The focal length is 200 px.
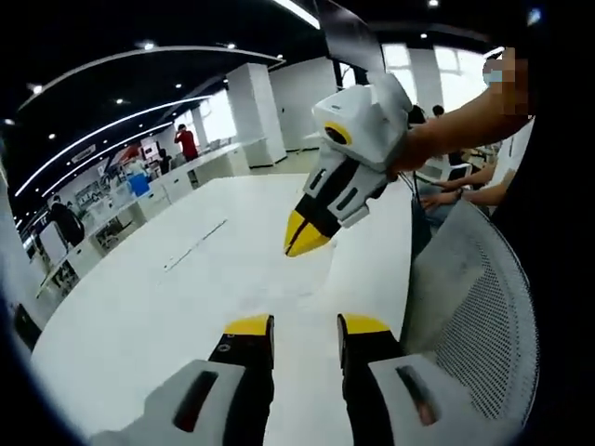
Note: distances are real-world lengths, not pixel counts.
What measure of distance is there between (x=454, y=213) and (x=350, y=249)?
231mm

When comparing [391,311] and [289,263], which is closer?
[391,311]

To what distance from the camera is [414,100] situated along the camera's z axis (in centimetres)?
327.6

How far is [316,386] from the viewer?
19.4 cm

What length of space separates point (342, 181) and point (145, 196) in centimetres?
237.1

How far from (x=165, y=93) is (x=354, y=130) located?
18.235ft

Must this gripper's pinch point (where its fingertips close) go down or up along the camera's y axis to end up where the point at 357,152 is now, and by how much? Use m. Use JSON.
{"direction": "up", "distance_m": 0.113}

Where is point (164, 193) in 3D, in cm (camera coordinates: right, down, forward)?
(-167.1, -36.7, 190.8)

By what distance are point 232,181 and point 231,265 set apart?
0.76m

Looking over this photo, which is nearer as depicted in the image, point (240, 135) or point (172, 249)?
point (172, 249)

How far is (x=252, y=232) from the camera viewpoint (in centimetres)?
55.1

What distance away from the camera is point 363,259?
1.269ft

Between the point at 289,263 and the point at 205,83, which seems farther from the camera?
the point at 205,83

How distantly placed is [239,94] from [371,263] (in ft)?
15.01

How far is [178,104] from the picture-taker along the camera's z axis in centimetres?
407.4

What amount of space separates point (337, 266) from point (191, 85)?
545.7cm

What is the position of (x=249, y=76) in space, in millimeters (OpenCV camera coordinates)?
(-1140, -3115, 3179)

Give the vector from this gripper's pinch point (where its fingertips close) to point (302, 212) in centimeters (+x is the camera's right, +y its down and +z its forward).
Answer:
(0.1, -6.3, 8.8)

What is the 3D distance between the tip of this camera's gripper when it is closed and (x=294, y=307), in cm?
21.5

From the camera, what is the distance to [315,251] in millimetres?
436

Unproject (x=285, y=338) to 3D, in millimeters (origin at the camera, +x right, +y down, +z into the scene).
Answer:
(-28, 177, 268)

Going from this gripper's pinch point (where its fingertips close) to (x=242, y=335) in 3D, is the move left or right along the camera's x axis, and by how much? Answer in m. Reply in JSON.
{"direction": "left", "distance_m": 0.027}

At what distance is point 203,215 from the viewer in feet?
2.42

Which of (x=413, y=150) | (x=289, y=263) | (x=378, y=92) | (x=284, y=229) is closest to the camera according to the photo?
(x=378, y=92)

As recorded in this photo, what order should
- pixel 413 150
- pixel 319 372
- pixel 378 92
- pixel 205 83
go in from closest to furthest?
pixel 378 92, pixel 413 150, pixel 319 372, pixel 205 83

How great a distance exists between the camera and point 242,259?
45.3 cm

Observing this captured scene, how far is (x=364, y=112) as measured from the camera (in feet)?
0.42
